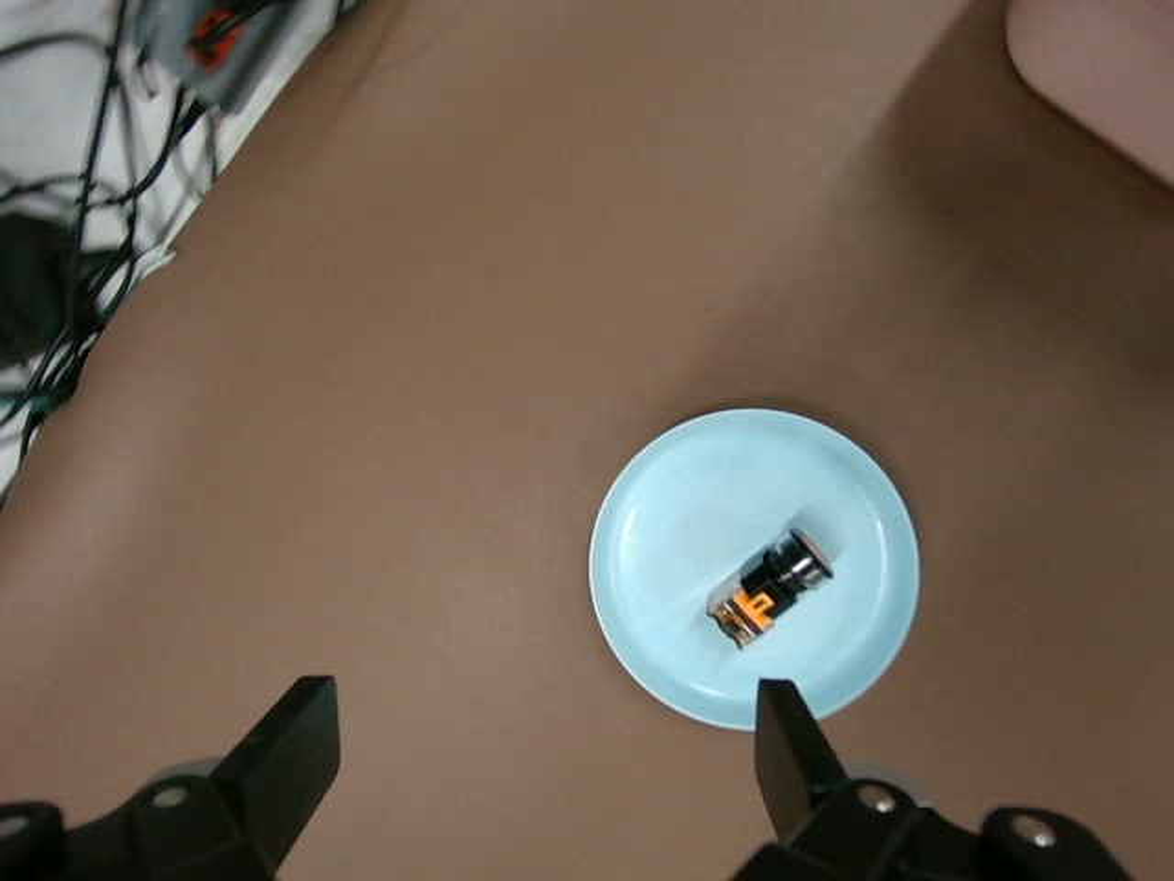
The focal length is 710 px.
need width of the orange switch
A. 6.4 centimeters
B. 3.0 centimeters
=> B.
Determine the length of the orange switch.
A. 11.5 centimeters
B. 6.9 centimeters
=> B.
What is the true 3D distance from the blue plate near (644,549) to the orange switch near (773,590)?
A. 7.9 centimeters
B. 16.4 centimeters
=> A.
